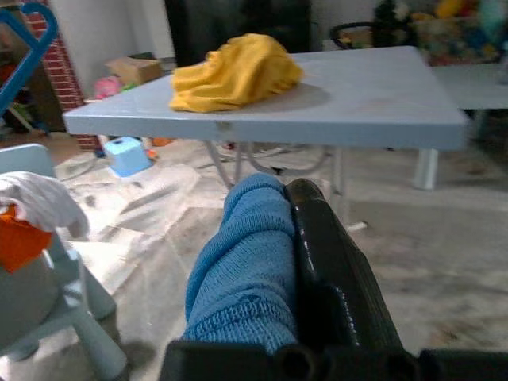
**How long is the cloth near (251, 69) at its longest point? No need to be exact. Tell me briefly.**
Somewhere around 233 mm.

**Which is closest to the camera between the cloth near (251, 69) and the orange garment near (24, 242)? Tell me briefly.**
Closer: the cloth

